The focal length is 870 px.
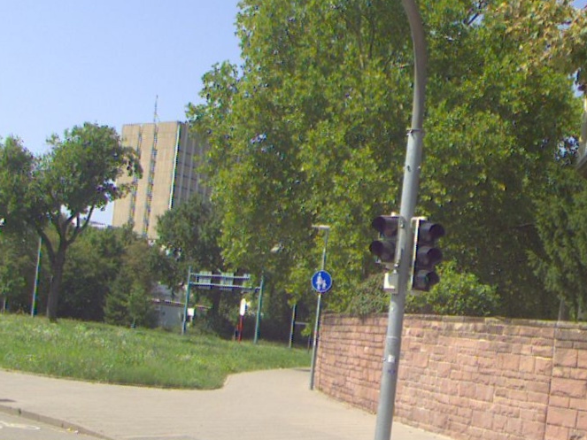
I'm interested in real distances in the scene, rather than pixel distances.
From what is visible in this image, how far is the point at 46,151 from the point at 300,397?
31.4 meters

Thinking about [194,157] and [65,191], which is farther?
[65,191]

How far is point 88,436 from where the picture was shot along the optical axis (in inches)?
477

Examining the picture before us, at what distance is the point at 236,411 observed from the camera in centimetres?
1657

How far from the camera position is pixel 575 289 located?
45.6 ft

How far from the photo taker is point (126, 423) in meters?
13.1

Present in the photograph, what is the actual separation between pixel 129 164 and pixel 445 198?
24.3 meters

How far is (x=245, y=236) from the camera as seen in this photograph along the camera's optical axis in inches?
1314

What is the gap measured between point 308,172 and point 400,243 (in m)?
21.0

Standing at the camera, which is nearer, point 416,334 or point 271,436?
point 271,436

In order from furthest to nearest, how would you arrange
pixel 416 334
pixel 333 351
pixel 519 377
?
pixel 333 351, pixel 416 334, pixel 519 377

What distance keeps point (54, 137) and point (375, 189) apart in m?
26.3

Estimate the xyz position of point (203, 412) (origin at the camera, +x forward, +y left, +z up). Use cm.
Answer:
(1577, 163, -335)

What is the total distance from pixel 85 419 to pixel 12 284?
71.9 metres

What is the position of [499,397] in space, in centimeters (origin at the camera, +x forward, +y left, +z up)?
(1514, -370, -303)

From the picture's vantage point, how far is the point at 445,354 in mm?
16899

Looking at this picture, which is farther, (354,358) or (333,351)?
(333,351)

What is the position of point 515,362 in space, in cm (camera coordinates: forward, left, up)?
(1494, -391, -238)

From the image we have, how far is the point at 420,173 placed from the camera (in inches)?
417

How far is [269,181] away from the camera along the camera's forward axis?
113 ft

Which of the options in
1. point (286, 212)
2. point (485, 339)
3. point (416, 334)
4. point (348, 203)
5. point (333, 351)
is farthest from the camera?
point (286, 212)

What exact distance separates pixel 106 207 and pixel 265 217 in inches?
704

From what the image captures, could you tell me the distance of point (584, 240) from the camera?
11715 mm
